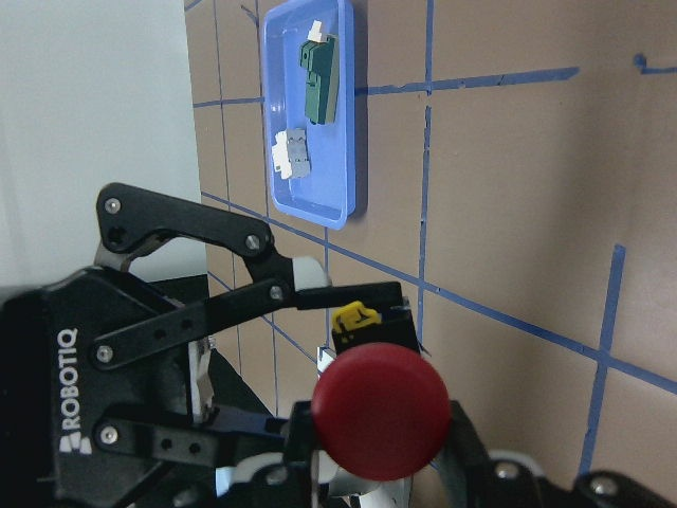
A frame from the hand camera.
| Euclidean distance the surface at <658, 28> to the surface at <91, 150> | 53.6 inches |
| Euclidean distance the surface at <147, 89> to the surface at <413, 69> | 40.9 inches |
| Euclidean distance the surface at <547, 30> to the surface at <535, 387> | 13.3 inches |
